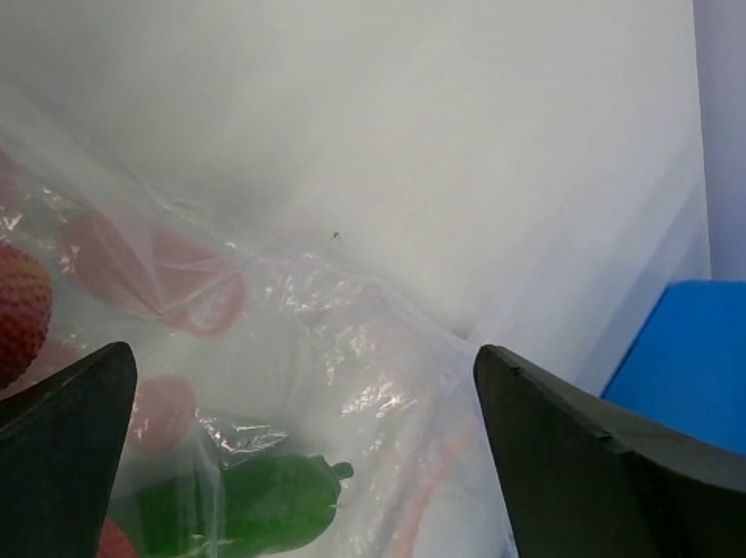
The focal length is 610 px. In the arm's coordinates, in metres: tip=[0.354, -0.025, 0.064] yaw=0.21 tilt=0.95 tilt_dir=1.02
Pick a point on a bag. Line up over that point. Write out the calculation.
Bag: at (245, 465)
Where the gripper would land: (181, 313)
Error right in the image ~ 0.019 m
Error up in the image ~ -0.056 m
Image right, in the arm's axes = (cos(yaw), sin(yaw)) = (cos(0.21), sin(0.21)) = (0.978, 0.208)
Image up, in the arm's axes = (-sin(yaw), cos(yaw)) = (-0.208, 0.978)
Move = error right * image right + error up * image up = 0.019 * (0.978, 0.208) + (-0.056) * (-0.208, 0.978) = (0.030, -0.051) m
Target = tip + move = (0.354, -0.025) + (0.030, -0.051) = (0.384, -0.076) m
Length of the move = sqrt(0.030**2 + (-0.051)**2) = 0.059 m
Lined up before moving (within 0.02 m)? 0.059 >= 0.02, so no
